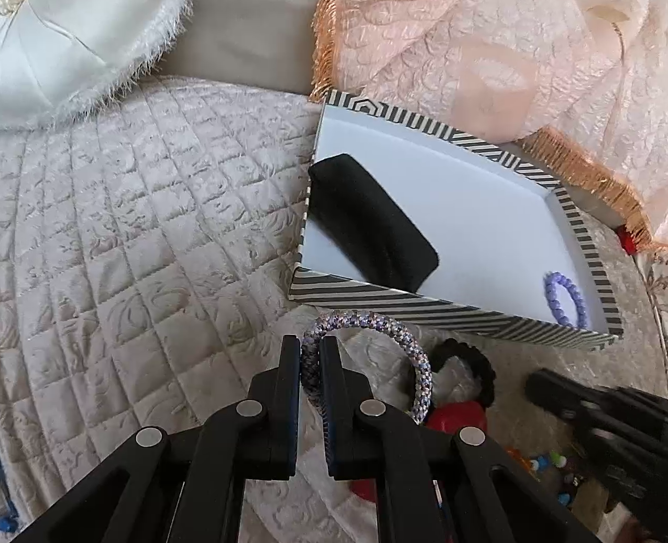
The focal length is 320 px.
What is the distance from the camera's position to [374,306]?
0.624ft

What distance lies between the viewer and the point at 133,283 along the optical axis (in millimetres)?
175

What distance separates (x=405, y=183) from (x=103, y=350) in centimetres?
27.3

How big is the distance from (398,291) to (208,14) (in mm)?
414

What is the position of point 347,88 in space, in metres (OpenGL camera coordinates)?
(0.018, 0.204, -0.321)

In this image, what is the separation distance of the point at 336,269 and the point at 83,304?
0.552 ft

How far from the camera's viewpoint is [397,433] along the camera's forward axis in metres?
0.071

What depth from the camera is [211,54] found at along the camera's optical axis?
348 mm

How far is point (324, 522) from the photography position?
12.7cm

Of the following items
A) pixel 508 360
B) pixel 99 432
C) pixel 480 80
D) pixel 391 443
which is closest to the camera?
pixel 391 443

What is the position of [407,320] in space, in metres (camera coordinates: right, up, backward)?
(0.048, -0.031, -0.204)

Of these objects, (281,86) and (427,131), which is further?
(281,86)

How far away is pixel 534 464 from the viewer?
16.5 cm

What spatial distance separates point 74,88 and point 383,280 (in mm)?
343

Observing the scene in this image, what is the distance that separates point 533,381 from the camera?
0.159 meters

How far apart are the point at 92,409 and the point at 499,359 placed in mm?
268

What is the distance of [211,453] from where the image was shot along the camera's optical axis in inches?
2.35

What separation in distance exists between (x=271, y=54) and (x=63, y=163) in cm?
28.8

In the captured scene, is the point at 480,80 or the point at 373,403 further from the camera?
the point at 480,80

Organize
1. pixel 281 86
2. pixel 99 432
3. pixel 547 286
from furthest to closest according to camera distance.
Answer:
pixel 281 86, pixel 547 286, pixel 99 432

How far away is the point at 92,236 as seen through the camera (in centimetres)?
18.2

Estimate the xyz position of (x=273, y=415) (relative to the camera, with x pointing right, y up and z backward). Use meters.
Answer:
(-0.015, -0.038, -0.077)

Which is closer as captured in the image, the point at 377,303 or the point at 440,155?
the point at 377,303
